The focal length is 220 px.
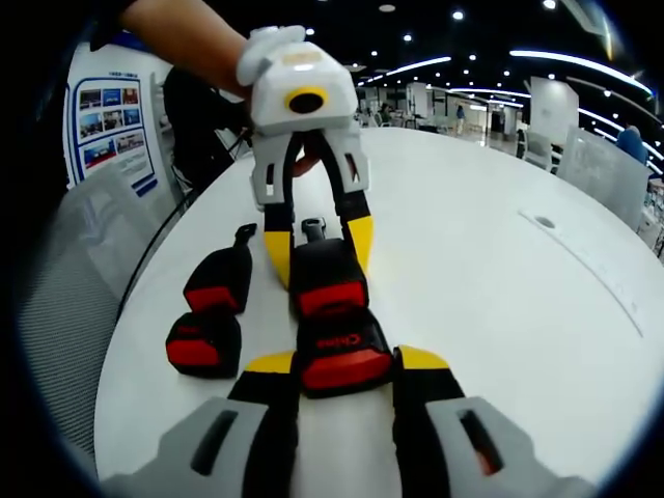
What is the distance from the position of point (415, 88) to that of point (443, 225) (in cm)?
625.5

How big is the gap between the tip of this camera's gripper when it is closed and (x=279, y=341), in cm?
4.7

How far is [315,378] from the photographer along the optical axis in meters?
0.096

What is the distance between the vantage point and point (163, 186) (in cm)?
161.2

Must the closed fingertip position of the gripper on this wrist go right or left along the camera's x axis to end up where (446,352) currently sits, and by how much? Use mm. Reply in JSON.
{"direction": "right", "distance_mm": 65}

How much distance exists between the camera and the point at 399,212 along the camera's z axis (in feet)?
0.903

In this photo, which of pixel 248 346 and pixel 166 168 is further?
pixel 166 168

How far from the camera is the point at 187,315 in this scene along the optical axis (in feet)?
0.407

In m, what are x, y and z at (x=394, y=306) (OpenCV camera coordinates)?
(0.041, 0.039, 0.156)

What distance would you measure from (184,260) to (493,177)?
2.010 feet

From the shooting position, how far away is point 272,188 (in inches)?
6.17

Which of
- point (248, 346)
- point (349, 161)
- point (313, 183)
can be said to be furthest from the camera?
point (313, 183)

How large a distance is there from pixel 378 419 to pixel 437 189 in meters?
0.351

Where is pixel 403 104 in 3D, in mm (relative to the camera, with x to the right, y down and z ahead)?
(1685, -4001, 4675)

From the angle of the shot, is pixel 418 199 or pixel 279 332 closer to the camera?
pixel 279 332

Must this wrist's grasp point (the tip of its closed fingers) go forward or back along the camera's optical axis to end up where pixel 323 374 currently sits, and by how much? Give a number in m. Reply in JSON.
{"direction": "back", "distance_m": 0.029}

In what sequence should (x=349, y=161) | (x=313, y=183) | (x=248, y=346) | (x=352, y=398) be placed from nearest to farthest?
(x=352, y=398), (x=248, y=346), (x=349, y=161), (x=313, y=183)

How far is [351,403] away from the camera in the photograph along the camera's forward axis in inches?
4.00

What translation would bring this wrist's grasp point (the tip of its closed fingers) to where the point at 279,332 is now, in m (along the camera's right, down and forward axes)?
(-0.047, -0.006, 0.019)

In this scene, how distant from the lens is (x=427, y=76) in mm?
4025

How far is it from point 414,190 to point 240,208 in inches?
11.70

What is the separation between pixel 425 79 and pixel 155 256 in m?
6.625

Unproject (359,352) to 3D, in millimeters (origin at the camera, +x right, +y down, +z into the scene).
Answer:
(10, 48, 100)

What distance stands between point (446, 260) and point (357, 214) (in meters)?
0.098

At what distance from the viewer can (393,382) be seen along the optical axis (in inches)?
3.88

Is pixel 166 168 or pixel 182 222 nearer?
pixel 182 222

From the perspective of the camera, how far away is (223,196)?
419mm
